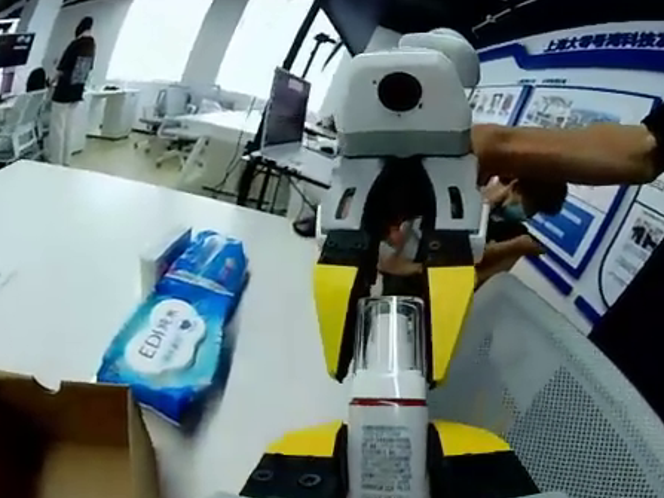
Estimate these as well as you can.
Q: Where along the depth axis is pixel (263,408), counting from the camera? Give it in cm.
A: 29.3
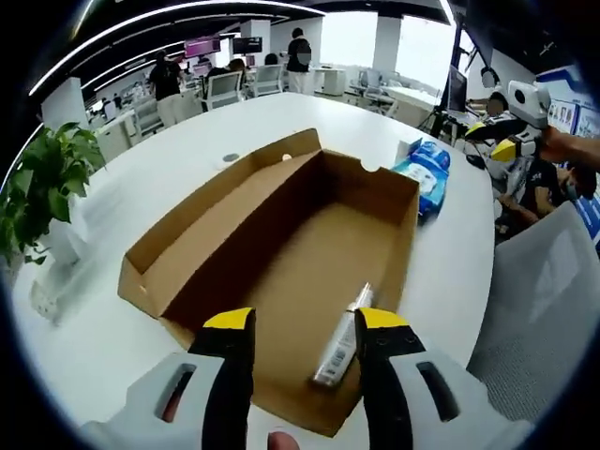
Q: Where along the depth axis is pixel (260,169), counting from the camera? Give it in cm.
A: 37.3
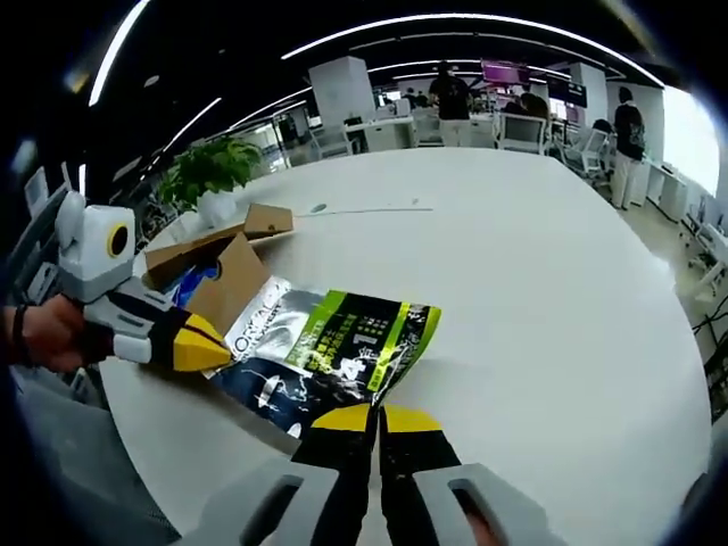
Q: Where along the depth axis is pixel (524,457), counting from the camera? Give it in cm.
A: 11.5
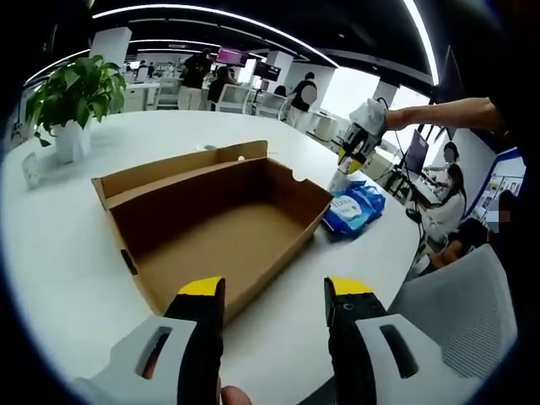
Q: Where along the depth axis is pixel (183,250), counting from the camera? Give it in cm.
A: 22.1
